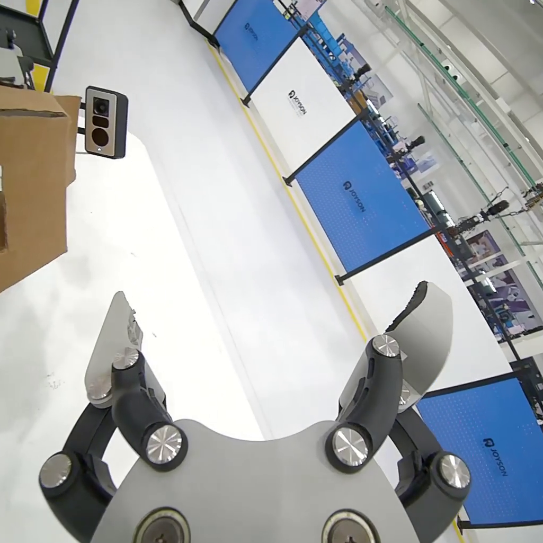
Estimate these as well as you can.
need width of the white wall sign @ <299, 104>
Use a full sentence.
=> The real-world width of the white wall sign @ <299, 104> is close to 80.9 cm.
